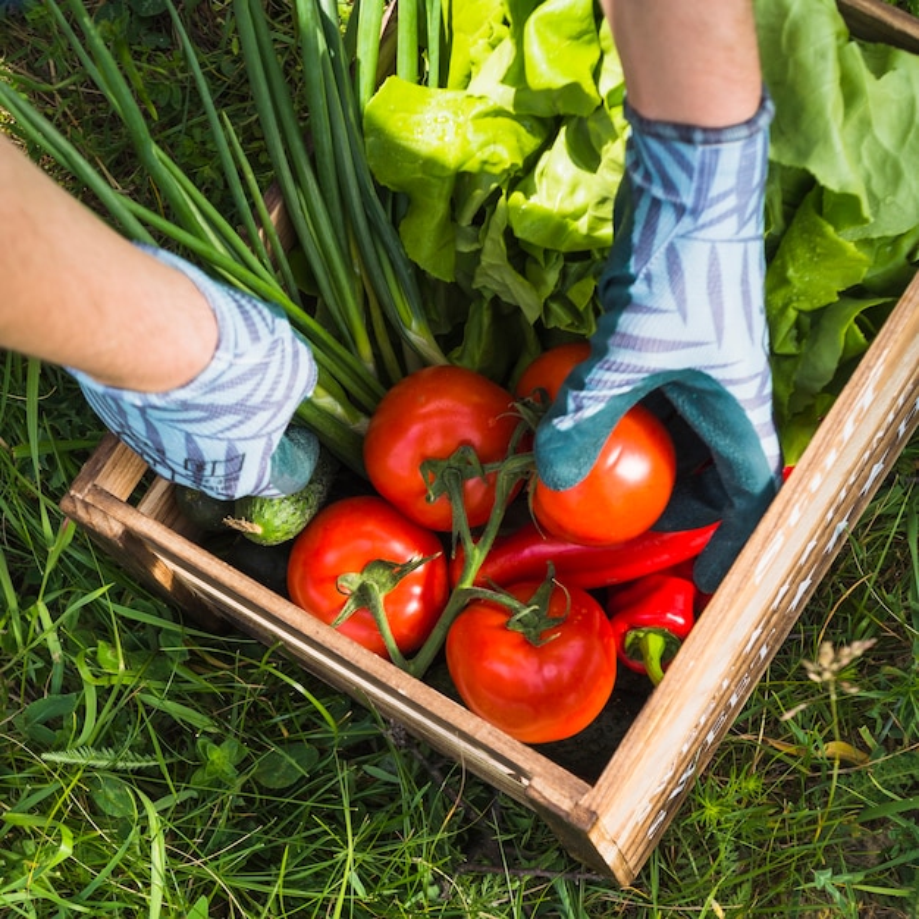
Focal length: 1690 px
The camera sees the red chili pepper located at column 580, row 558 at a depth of 80.4 cm.
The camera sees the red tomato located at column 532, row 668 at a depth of 75.6 cm.
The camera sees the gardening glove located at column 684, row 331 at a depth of 68.4 cm.
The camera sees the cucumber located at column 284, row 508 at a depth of 79.5 cm.
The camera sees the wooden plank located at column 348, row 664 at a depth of 74.4 cm.
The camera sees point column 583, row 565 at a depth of 80.7 cm.
